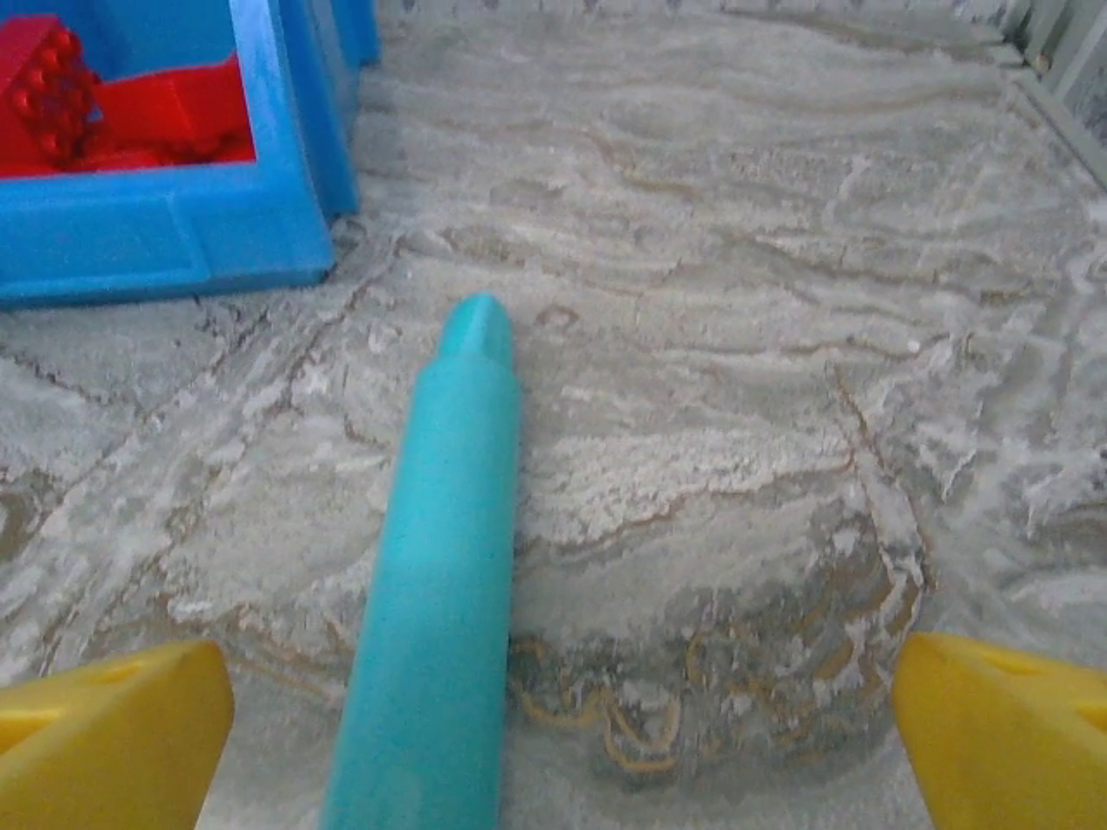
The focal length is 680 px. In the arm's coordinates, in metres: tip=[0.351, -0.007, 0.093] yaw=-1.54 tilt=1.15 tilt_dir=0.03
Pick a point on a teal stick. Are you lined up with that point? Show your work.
Teal stick: pixel (435, 590)
Spot straight below the gripper: (567, 792)
Gap right in the image ≈ -0.027 m
Gap up in the image ≈ 0.034 m
Image right, in the arm's axes = (cos(yaw), sin(yaw)) = (cos(-1.54), sin(-1.54)) = (0.031, -1.000)
Image up, in the arm's axes = (-sin(yaw), cos(yaw)) = (1.000, 0.031)
Move = gap right * image right + gap up * image up = -0.027 * (0.031, -1.000) + 0.034 * (1.000, 0.031) = (0.033, 0.028) m
Target = tip + move = (0.351, -0.007) + (0.033, 0.028) = (0.384, 0.021) m
Length of the move = sqrt(0.033^2 + 0.028^2) = 0.043 m
Lined up (within 0.02 m)? 0.043 >= 0.02, so no
